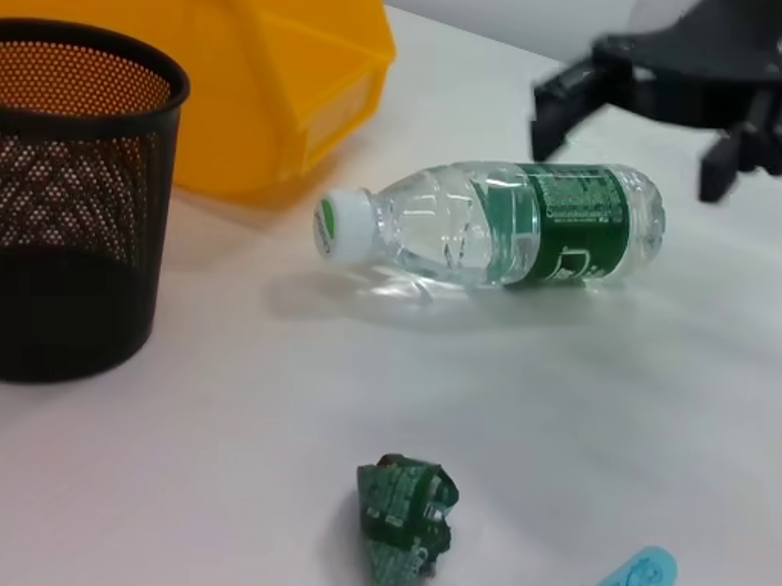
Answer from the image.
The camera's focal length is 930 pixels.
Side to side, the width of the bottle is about 5.8 cm.
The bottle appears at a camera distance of 42.1 cm.
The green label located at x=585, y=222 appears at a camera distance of 44.3 cm.
